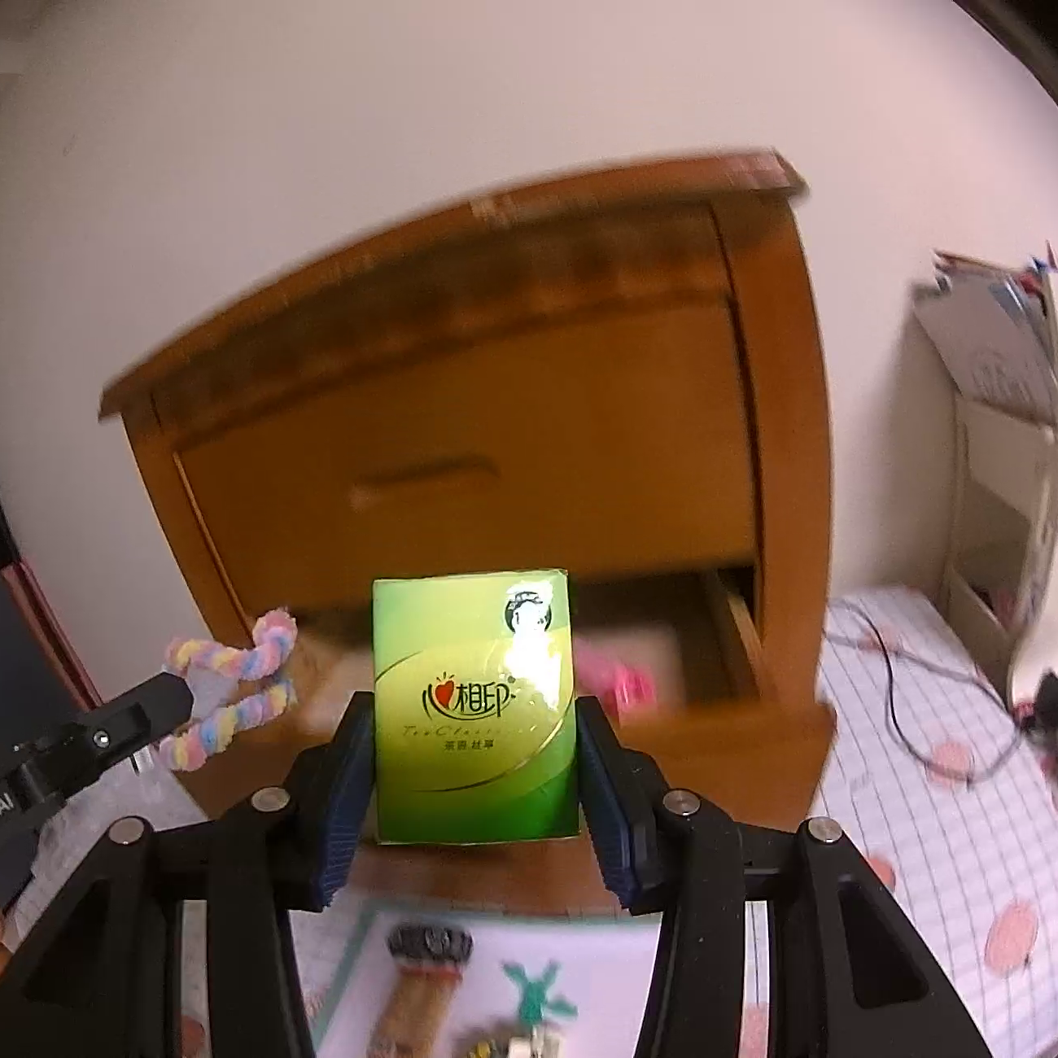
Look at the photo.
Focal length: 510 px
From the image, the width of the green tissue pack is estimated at 4.2 cm.
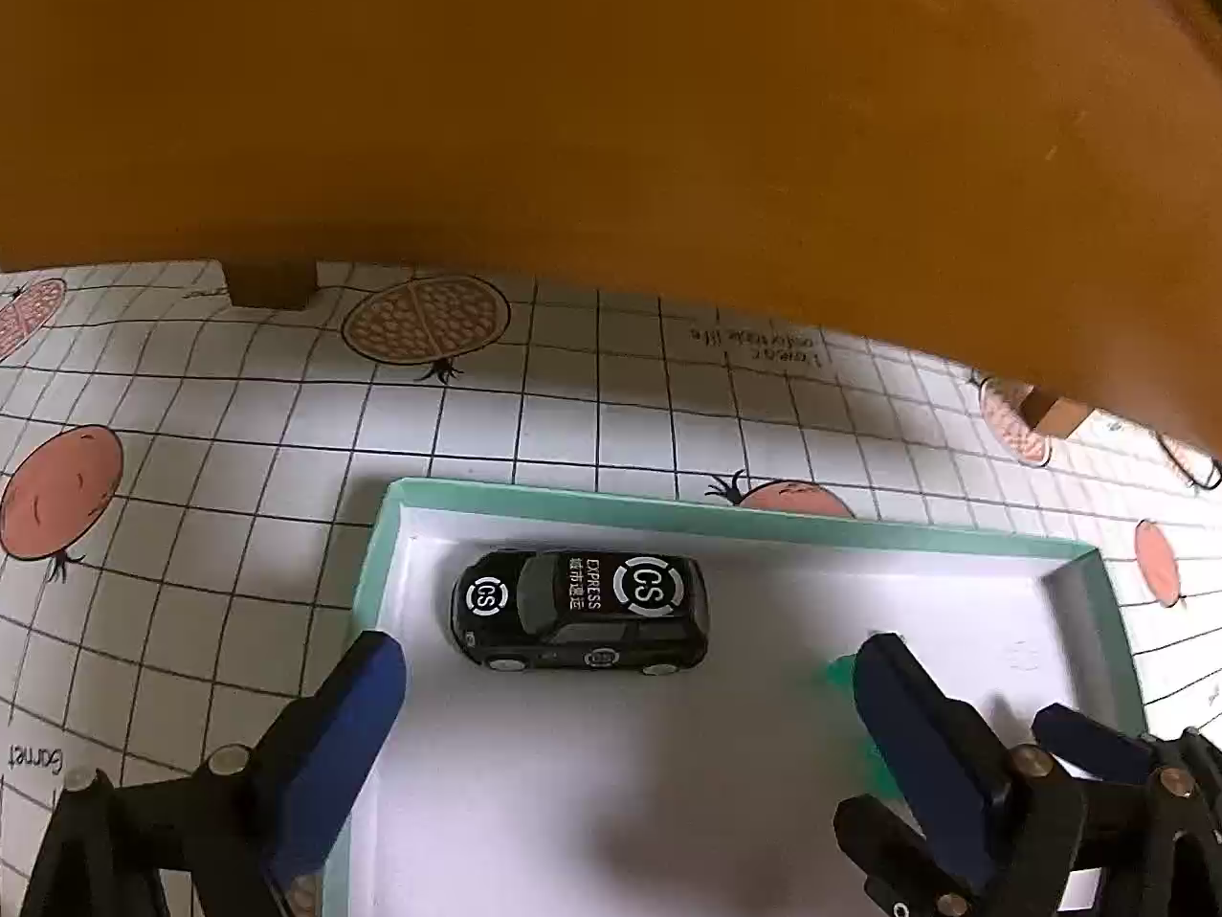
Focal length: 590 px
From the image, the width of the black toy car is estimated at 3.4 cm.
